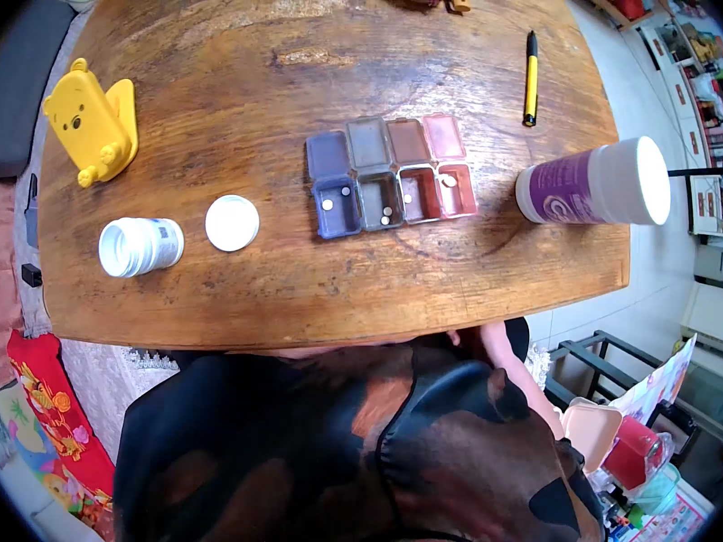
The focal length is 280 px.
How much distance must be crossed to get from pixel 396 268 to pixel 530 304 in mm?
132

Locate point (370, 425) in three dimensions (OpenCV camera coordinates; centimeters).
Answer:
(0.7, 11.9, 19.1)

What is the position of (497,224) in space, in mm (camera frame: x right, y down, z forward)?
(111, -38, 207)

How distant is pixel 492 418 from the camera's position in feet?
0.71

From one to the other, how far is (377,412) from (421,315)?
0.08m

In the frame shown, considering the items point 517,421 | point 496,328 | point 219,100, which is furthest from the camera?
point 496,328

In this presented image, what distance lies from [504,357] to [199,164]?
1.370 ft

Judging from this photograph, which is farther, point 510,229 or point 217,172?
point 510,229

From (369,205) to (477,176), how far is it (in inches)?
3.57

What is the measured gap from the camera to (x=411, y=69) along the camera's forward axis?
183 millimetres

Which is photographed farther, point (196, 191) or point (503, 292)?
point (503, 292)

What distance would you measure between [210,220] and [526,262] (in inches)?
10.13

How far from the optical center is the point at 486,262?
0.21 m

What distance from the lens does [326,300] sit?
0.675ft

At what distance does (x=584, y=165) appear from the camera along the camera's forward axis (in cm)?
12.3

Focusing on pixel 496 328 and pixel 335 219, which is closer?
pixel 335 219

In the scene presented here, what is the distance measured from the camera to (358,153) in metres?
0.17

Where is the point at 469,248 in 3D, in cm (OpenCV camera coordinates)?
(8.5, -1.7, 20.8)

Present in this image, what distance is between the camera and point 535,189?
0.17 meters

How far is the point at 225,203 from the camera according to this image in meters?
0.18

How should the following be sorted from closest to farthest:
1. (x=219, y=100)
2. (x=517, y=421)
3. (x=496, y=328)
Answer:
1. (x=219, y=100)
2. (x=517, y=421)
3. (x=496, y=328)

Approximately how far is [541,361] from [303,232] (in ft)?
2.25

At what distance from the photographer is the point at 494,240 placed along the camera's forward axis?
0.683 ft
